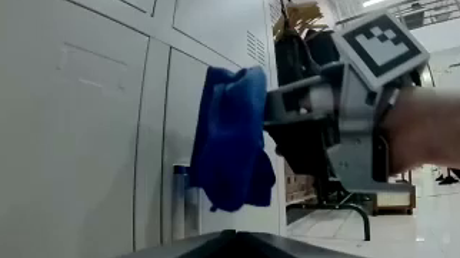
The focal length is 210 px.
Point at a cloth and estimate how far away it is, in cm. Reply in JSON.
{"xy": [230, 137], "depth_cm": 18.7}
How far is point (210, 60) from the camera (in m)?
0.32
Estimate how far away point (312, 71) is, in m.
1.04
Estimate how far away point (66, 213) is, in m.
0.14
